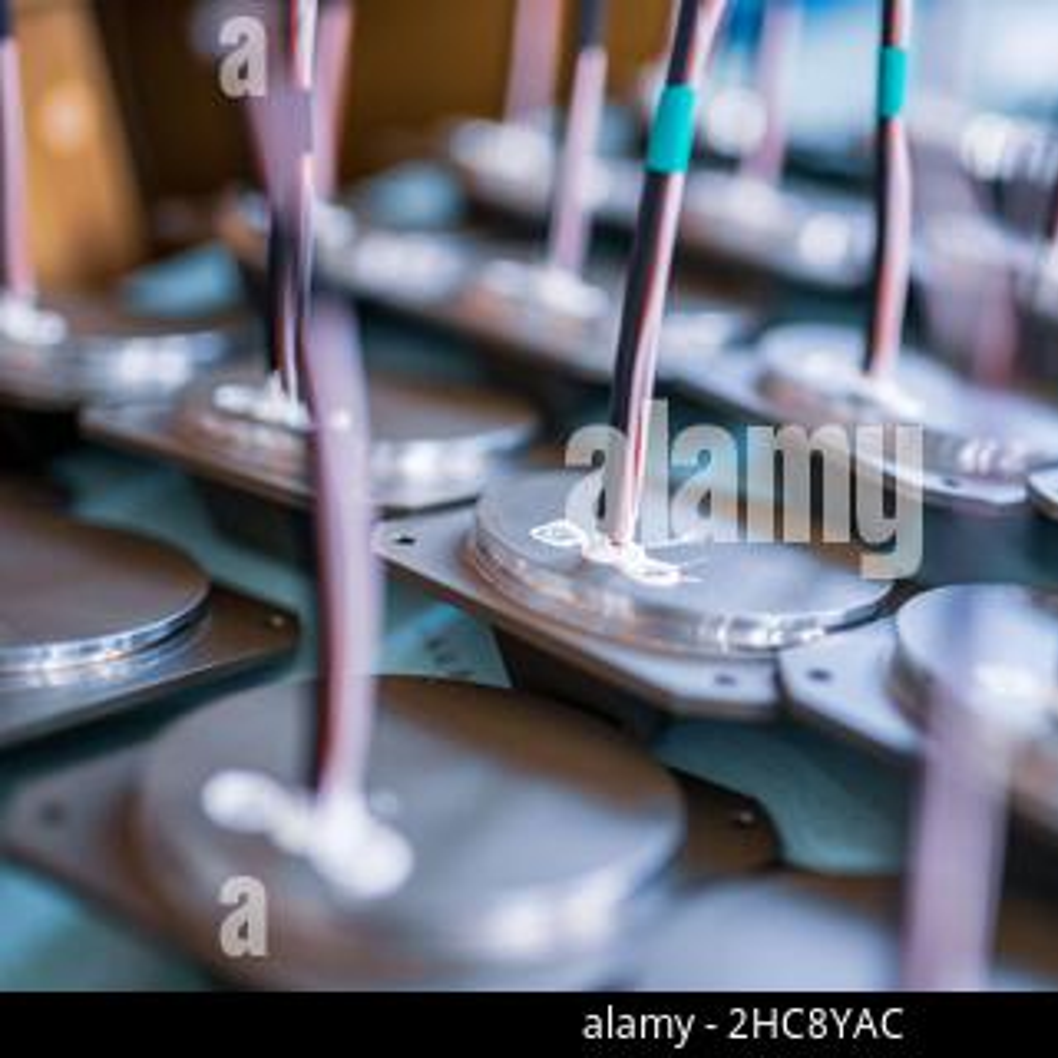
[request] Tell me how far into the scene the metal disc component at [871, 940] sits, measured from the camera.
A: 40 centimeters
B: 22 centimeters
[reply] B
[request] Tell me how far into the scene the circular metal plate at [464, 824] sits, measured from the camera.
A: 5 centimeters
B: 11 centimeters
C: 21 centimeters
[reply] C
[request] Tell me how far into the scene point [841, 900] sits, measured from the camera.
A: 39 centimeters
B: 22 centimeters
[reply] B
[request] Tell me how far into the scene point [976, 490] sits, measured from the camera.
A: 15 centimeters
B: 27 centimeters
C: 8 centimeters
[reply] B
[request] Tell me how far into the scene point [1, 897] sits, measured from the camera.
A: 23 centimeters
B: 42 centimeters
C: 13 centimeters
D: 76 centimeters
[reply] A
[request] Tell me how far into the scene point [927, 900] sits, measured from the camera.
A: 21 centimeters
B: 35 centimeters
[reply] A
